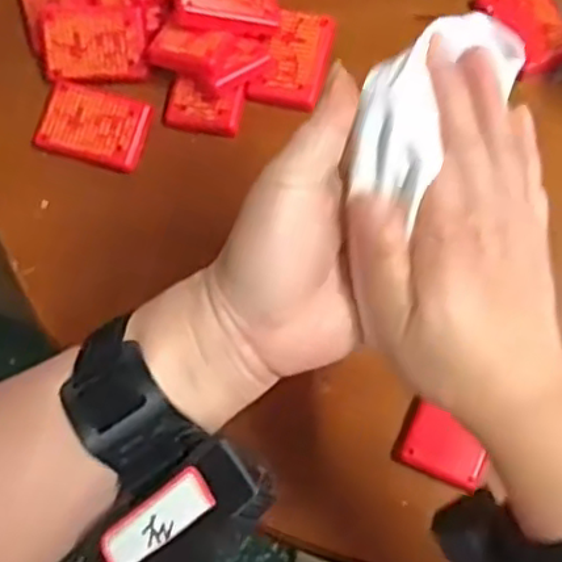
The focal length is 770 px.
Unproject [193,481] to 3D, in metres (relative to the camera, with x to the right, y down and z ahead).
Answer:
(-0.031, 0.074, 0.294)

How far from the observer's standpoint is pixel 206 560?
1240 millimetres

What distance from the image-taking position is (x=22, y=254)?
2.007 ft

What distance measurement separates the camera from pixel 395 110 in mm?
290

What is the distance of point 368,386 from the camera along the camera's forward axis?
21.63 inches

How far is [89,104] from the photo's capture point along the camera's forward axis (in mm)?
615

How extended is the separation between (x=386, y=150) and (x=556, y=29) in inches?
14.38

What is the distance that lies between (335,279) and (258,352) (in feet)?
0.141

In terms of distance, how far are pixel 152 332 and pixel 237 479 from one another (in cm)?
6.7

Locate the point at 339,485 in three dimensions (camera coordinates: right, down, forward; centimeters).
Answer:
(4.3, 14.4, 54.9)

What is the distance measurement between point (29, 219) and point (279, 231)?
14.75 inches

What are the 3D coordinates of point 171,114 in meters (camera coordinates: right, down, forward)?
(-0.084, -0.132, 0.618)

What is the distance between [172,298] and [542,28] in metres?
0.418

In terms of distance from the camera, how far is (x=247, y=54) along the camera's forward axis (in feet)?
1.940

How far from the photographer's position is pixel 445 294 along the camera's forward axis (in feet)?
0.948

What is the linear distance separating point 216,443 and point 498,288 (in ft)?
0.403

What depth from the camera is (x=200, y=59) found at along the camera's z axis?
22.87 inches

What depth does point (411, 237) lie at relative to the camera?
0.293 metres
